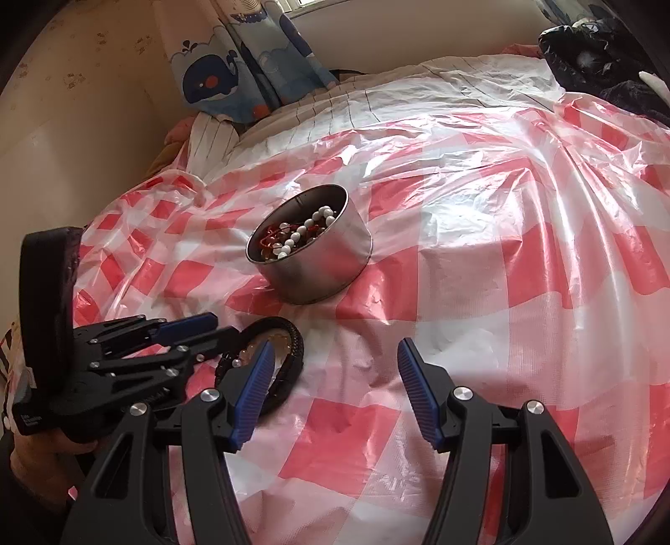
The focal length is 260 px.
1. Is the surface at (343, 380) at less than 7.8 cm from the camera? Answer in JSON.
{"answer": false}
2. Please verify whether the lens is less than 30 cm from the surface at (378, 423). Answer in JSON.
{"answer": true}
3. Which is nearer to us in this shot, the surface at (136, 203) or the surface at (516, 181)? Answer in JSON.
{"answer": "surface at (516, 181)"}
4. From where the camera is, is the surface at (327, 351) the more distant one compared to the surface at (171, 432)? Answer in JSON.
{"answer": true}
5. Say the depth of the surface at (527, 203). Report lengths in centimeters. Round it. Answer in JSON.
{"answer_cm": 15}
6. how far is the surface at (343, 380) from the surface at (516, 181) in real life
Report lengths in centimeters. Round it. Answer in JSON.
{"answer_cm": 21}
